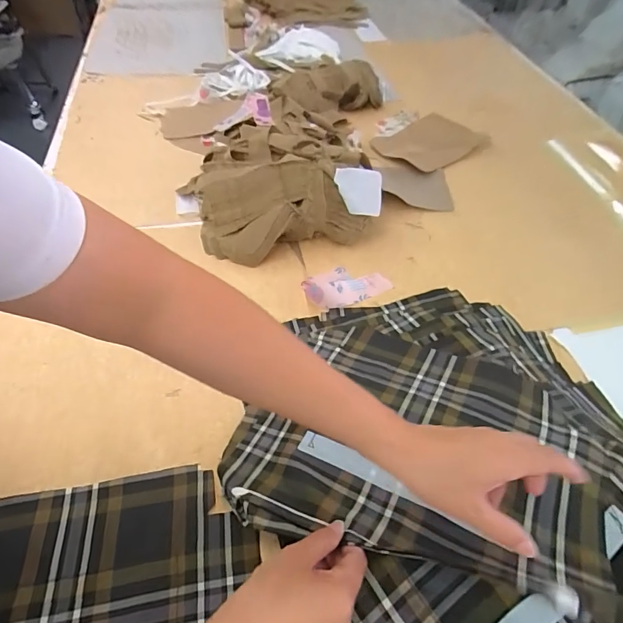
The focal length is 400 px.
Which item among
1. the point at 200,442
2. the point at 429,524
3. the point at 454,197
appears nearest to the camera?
the point at 429,524

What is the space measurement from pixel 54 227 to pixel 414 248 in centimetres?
56.4

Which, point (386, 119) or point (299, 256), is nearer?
point (299, 256)

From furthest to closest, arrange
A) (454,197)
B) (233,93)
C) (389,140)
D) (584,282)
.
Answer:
(233,93) > (389,140) > (454,197) > (584,282)

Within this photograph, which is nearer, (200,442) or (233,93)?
(200,442)

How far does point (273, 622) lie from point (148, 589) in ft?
0.615

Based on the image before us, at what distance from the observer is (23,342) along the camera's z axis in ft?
1.692

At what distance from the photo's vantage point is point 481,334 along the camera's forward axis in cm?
54.6

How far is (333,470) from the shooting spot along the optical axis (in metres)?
0.407

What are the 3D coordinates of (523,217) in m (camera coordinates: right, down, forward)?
(0.376, -0.167, 0.715)

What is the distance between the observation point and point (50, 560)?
39.6 centimetres

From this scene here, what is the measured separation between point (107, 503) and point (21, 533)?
8.2 centimetres

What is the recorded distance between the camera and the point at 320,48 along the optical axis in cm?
104.2

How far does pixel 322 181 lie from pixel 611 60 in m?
1.868

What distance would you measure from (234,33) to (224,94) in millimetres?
415

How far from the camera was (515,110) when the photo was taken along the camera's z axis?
0.926 metres

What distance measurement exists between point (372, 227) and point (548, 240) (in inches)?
11.87

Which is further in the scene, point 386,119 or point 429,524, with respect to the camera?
point 386,119

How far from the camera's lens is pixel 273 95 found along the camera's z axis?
0.902m

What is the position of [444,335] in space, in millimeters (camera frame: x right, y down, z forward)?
(181, 33, 548)

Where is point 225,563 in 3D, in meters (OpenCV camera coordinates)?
(-0.085, 0.250, 0.399)

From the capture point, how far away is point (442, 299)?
0.610 m

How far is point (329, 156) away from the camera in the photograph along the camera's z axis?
0.674 meters
